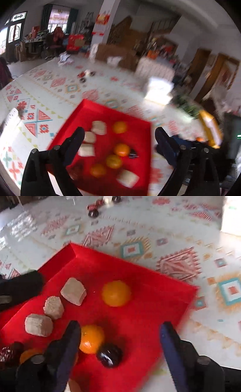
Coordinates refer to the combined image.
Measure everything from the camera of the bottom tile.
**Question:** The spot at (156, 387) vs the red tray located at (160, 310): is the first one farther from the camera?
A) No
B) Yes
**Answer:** A

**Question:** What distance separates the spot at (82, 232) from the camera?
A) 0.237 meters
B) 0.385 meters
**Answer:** B

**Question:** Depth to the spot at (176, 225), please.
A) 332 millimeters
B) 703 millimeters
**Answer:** A

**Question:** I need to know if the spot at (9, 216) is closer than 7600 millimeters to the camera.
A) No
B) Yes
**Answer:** B

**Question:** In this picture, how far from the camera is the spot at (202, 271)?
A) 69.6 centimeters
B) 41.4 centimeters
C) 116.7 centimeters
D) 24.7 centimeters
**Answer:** D

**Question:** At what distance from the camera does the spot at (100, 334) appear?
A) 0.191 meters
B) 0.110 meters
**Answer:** A

